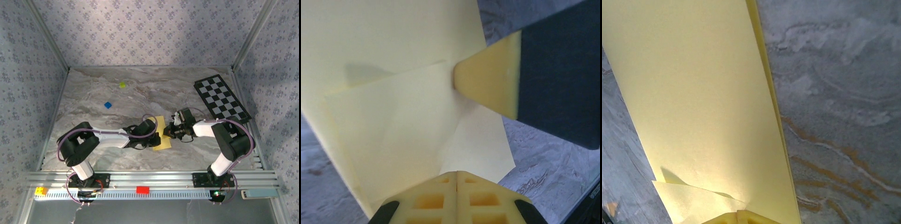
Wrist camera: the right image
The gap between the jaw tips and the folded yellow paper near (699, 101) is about 0.05 m.
